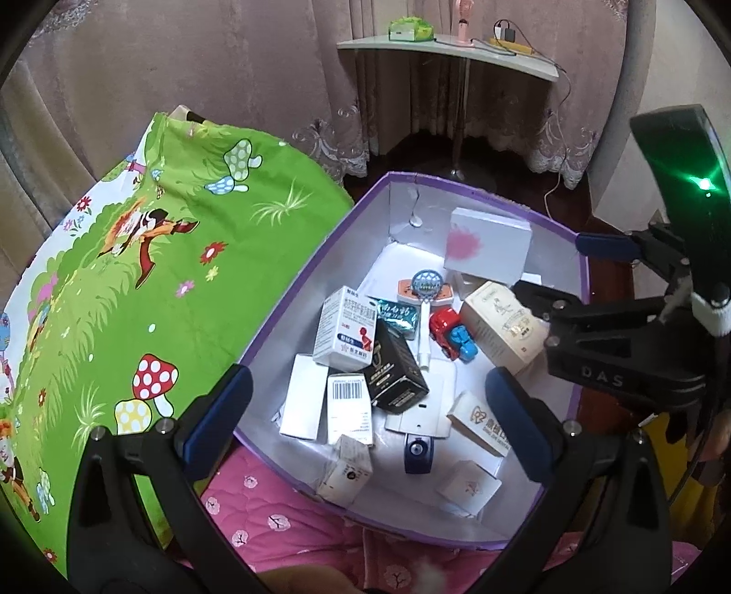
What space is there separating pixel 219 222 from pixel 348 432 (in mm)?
273

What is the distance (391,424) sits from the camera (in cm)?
24.0

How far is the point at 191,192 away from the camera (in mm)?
316

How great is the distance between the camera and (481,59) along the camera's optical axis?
521 mm

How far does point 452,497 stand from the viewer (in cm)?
19.0

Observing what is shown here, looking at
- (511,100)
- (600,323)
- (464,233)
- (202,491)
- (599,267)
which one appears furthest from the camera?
(511,100)

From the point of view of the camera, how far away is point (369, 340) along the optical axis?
0.256 metres

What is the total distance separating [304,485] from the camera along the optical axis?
0.484 ft

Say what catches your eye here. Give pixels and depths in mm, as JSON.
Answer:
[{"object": "green cartoon-print pillow", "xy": [174, 256], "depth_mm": 282}, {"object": "purple-rimmed cardboard box", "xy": [293, 329], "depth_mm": 250}, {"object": "cream carton", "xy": [497, 325], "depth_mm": 263}, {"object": "pink quilt", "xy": [283, 517], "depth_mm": 168}, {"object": "black carton", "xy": [397, 370], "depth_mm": 223}, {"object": "pink splash", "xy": [488, 242], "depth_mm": 274}]

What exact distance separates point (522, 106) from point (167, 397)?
1.679 meters

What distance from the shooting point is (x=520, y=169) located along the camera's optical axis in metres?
1.325

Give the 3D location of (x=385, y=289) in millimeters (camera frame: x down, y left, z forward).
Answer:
(5, -21, 356)

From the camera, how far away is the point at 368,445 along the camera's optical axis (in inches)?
8.71

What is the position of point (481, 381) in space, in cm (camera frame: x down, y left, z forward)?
(10.6, -12.4, 28.0)

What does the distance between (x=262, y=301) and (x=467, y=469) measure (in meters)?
0.237

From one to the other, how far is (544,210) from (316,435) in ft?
4.479

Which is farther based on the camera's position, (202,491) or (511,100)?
(511,100)

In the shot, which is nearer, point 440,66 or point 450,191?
point 450,191
